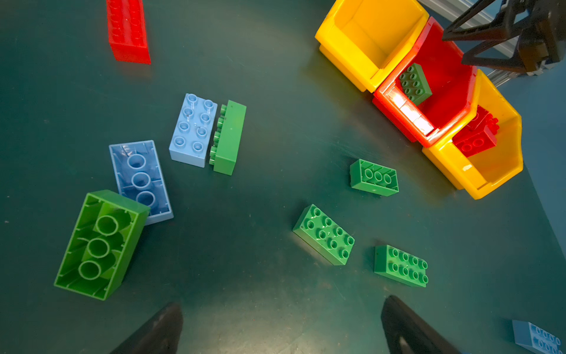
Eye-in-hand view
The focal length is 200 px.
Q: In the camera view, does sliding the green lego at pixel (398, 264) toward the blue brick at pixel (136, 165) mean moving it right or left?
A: left
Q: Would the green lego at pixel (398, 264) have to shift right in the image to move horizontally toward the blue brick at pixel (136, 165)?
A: no
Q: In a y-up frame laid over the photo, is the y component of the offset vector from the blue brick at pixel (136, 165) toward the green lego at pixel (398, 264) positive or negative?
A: negative
